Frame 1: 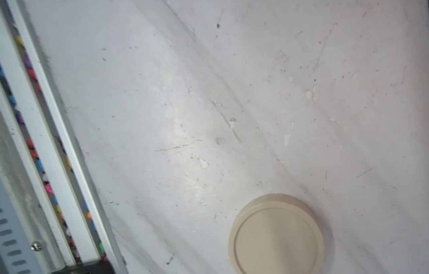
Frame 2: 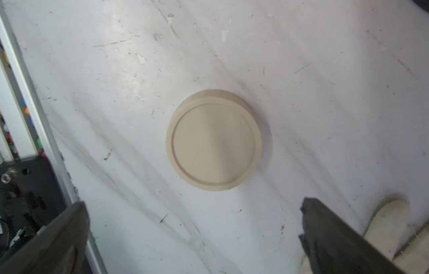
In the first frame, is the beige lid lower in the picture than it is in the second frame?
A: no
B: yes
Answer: B
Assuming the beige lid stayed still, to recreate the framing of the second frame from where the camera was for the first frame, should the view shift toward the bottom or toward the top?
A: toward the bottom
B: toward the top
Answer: A
